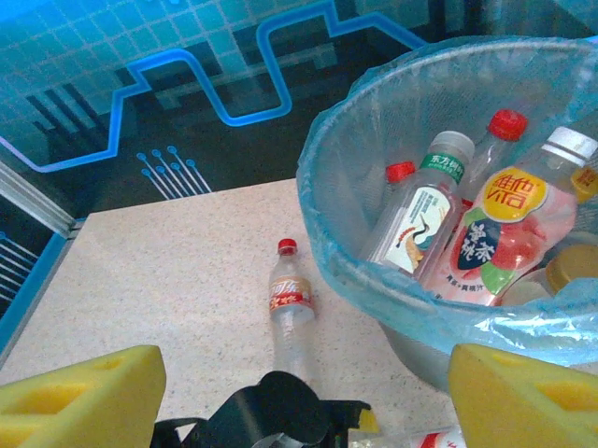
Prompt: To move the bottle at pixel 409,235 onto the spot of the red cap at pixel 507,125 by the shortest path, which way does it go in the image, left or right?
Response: right

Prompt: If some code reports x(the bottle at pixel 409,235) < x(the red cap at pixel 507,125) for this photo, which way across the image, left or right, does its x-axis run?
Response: right

